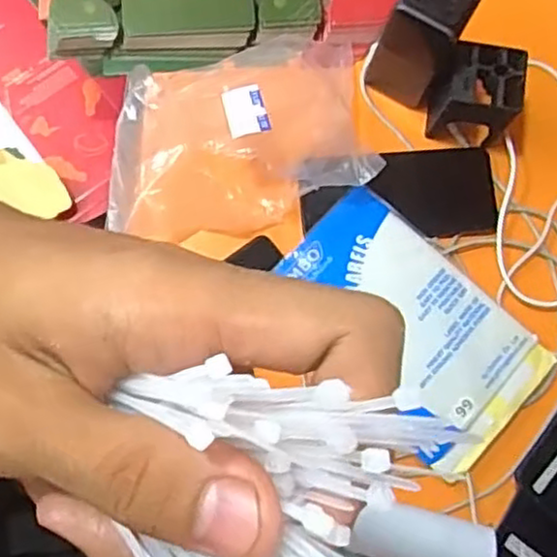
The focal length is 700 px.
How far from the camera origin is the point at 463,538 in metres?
0.532

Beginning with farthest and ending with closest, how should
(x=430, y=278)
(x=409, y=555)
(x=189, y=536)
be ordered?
(x=430, y=278), (x=409, y=555), (x=189, y=536)

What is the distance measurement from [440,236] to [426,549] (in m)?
0.250

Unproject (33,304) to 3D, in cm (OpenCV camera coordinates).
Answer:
(-5.0, 0.5, 14.1)

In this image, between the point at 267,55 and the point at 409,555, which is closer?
the point at 409,555

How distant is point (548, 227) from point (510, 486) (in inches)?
8.60

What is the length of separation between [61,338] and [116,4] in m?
0.543

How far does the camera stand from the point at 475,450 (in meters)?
0.572

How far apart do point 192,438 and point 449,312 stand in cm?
48.7

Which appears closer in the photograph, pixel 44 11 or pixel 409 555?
pixel 409 555

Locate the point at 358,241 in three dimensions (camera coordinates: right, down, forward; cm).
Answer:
(6.7, -3.1, 58.9)

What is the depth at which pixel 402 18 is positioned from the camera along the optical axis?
523mm

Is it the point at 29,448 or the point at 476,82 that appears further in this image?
the point at 476,82

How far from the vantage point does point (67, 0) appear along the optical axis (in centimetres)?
59.8

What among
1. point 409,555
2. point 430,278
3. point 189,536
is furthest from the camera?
point 430,278

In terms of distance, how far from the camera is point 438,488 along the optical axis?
56.9cm

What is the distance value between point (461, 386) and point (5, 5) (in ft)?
2.131

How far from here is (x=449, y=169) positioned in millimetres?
621

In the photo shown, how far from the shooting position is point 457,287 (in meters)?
0.591

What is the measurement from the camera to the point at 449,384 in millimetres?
573

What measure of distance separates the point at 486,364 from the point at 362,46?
11.73 inches

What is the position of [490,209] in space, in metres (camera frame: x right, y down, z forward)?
(0.183, -0.060, 0.615)

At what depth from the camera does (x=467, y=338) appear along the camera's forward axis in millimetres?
581
